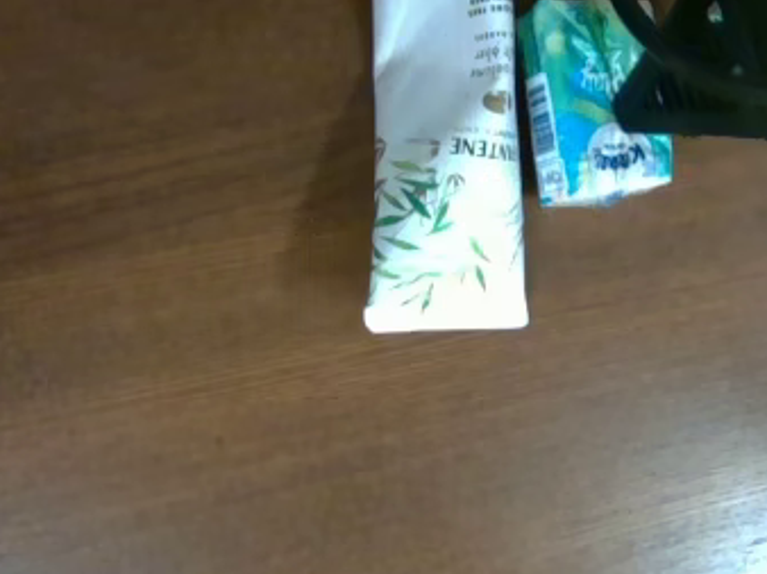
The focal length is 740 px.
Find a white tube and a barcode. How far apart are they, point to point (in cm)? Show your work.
White tube: pixel (445, 182), depth ≈ 26.2 cm
Barcode: pixel (541, 107), depth ≈ 28.0 cm
Gap across the image ≈ 4.9 cm
Depth gap = 28.0 - 26.2 = 1.8 cm
Distance = √(gap across the image² + depth gap²) = √(4.9² + 1.8²) = 5.2 cm
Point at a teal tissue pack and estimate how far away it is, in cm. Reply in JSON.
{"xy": [602, 164], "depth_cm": 28.6}
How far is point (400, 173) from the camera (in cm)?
27.0
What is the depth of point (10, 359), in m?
0.274
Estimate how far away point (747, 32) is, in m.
0.221
